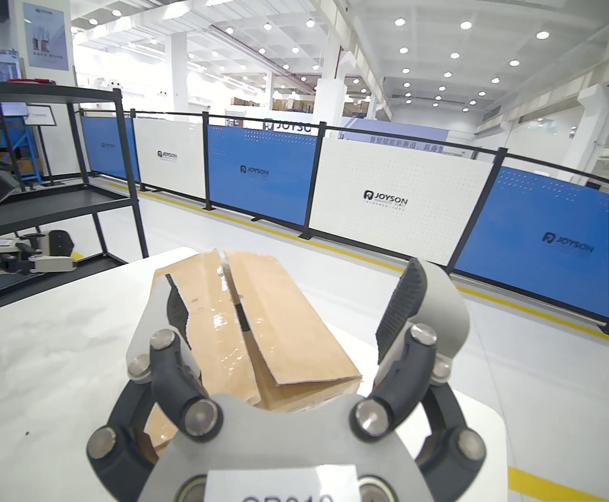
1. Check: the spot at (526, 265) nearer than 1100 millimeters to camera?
no
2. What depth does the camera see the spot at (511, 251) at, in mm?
1819 millimeters
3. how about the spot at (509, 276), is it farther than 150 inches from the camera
no
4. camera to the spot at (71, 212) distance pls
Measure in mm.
707 millimeters
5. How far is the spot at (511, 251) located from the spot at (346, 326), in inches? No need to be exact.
66 inches
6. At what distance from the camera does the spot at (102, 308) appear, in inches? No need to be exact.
21 inches
